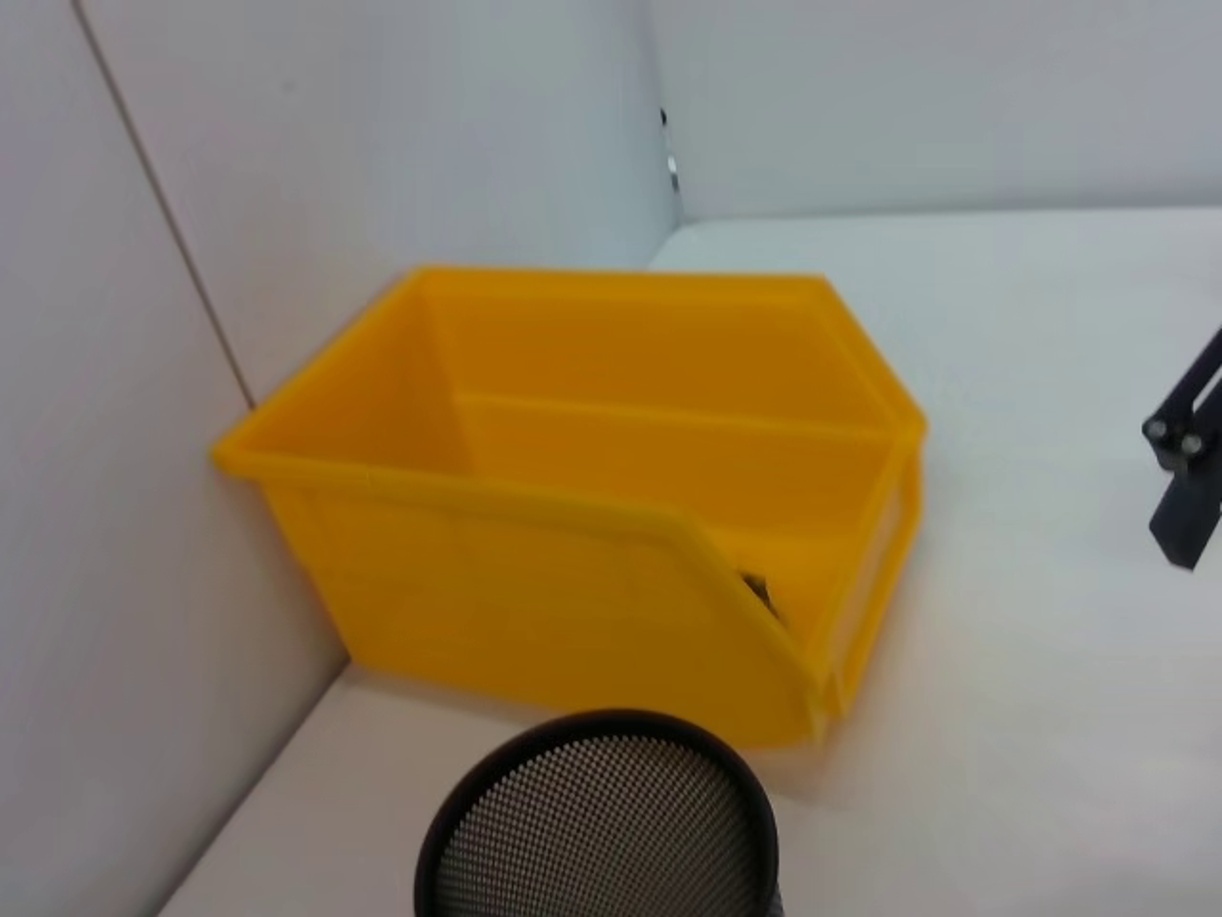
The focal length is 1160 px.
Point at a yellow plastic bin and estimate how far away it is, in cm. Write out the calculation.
Location: (499, 564)
Opposite edges: (258, 411), (909, 537)
Size in pixels = √((909 - 258)² + (537 - 411)²) = 663 px
Real size ≈ 24.3 cm
Distance = focal length · real size / size in pixels = 1160 · 24.3 / 663 = 42.5 cm
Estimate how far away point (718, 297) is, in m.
0.439
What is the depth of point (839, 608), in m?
0.369
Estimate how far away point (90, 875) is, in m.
0.386
